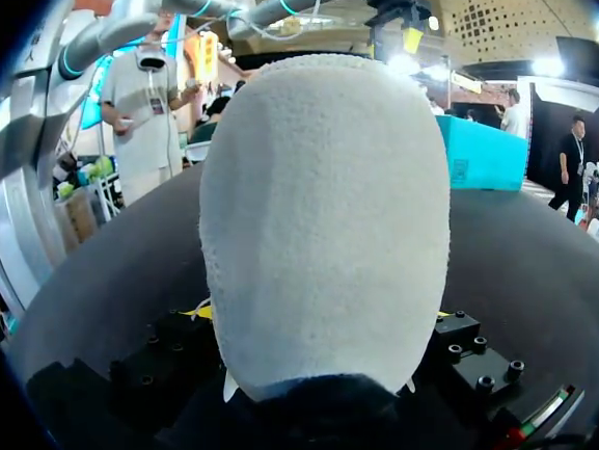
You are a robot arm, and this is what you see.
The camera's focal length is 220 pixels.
**Question:** I want to know how far the point at 438,280 is from the camera.
**Answer:** Maybe 0.048 m.

**Question:** I want to know how far the point at 143,144 is from the camera.
**Answer:** Maybe 0.757 m.

**Question:** I want to know how far the point at 224,238 is from the camera.
**Answer:** Maybe 0.050 m.

**Question:** I want to know how far the point at 222,105 is from the camera.
**Answer:** Maybe 1.554 m.

**Question:** I want to know how far the point at 188,244 is from the camera.
**Answer:** Maybe 0.219 m.

